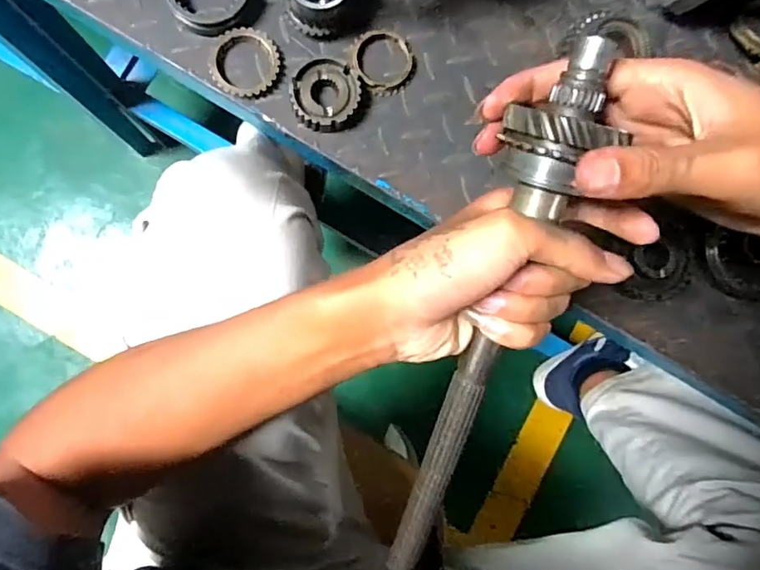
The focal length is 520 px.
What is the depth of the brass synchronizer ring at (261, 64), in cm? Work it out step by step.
Edge pixels: (208, 63), (283, 63)
Actual size ≈ 6.2 cm
Apparent size = 283 - 208 = 75 px
Distance = focal length * actual size / apparent size = 520 * 6.2 / 75 = 43.0 cm
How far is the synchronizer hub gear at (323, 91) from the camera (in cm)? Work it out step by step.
Edge pixels: (327, 59), (327, 133)
Actual size ≈ 6.1 cm
Apparent size = 133 - 59 = 74 px
Distance = focal length * actual size / apparent size = 520 * 6.1 / 74 = 42.9 cm
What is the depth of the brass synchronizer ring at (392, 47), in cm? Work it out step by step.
Edge pixels: (349, 62), (416, 62)
Actual size ≈ 5.6 cm
Apparent size = 416 - 349 = 67 px
Distance = focal length * actual size / apparent size = 520 * 5.6 / 67 = 43.5 cm
